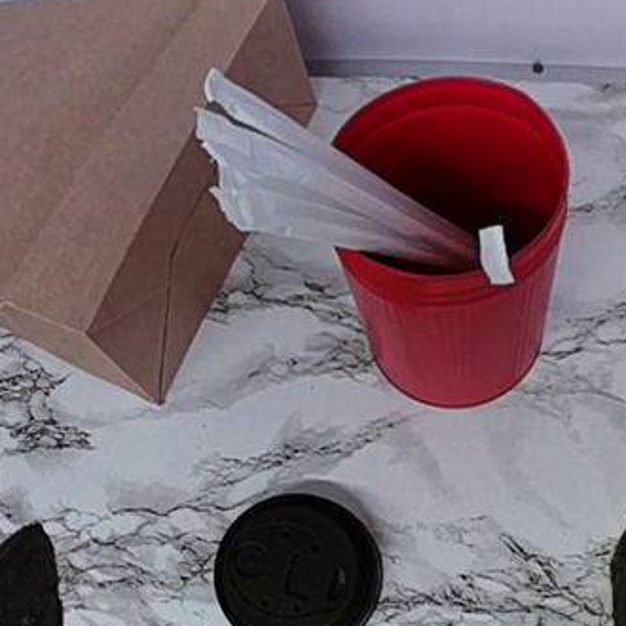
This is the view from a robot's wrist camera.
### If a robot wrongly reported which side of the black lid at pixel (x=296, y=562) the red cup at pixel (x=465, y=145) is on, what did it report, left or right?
left

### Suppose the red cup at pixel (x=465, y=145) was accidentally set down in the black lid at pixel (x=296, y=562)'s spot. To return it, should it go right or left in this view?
right

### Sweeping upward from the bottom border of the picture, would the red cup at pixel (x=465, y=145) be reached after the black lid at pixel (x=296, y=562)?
yes

